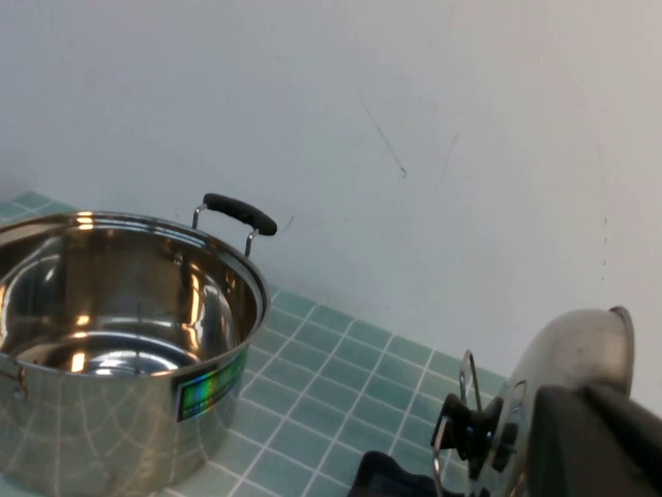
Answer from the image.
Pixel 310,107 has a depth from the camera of 711 millimeters.
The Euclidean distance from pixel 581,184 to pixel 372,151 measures 223 millimeters.
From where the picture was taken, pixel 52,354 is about 556 millimeters away.
